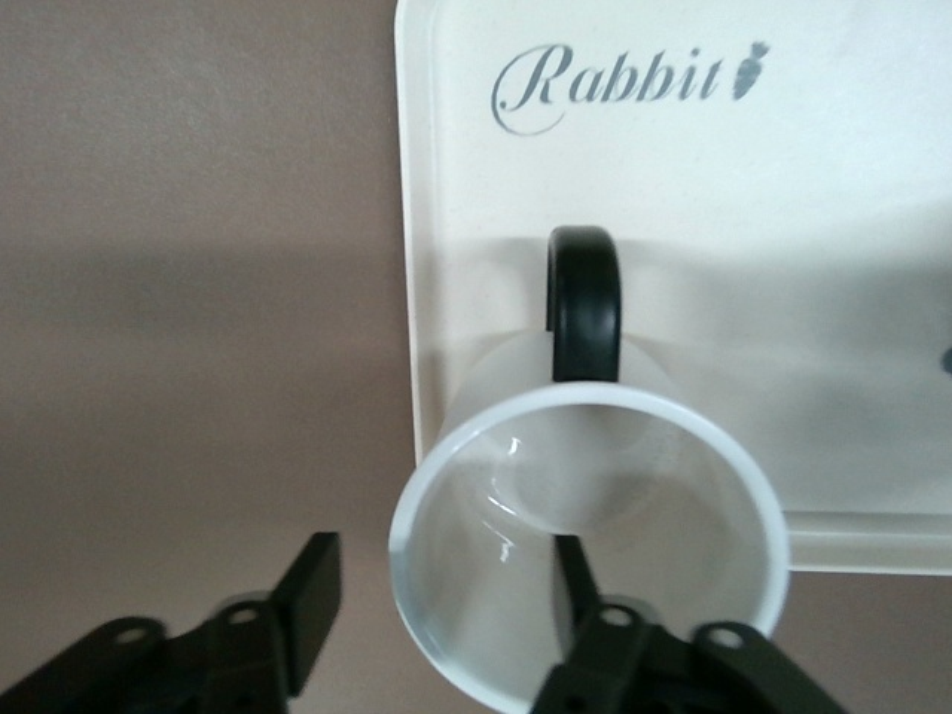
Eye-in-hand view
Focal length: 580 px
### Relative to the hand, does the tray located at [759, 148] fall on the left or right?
right

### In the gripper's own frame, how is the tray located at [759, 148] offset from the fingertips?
4 in to the right; 5 in up; 1 in forward

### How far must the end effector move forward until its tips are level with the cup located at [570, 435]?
approx. 2 in

